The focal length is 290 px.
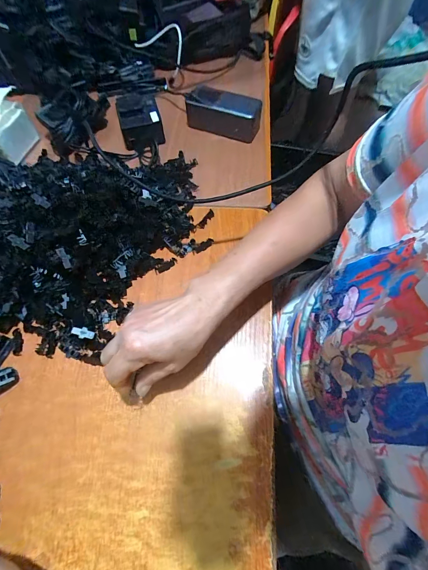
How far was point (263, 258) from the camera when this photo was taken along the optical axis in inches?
12.45

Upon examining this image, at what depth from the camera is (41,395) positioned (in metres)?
0.36

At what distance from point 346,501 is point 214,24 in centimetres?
88.1

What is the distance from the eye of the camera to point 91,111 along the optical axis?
0.54 m

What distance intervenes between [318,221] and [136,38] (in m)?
0.59

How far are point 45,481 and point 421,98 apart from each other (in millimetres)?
514

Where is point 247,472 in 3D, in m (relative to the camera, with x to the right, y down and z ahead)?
(0.038, 0.208, 0.317)

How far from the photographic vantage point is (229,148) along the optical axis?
0.53 meters

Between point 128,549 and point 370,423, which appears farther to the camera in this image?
point 128,549

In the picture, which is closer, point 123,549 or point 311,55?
point 123,549

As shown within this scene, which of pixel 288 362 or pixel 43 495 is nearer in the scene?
pixel 43 495

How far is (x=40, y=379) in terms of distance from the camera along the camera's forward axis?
36.6cm

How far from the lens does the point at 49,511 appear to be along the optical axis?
30.5cm

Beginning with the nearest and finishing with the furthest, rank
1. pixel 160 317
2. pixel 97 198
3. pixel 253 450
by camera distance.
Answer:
pixel 160 317, pixel 253 450, pixel 97 198

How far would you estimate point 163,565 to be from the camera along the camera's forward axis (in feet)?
0.93

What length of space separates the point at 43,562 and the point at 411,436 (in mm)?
366

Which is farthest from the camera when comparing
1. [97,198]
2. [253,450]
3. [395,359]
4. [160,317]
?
[97,198]

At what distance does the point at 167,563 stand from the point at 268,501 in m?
0.12

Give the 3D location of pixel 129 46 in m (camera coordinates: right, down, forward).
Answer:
(-0.171, -0.484, 0.593)

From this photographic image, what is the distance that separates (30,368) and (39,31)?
0.61m

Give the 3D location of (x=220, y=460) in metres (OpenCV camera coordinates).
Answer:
(0.008, 0.198, 0.322)

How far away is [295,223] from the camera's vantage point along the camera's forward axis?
33.0 centimetres

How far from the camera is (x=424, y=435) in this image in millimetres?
193
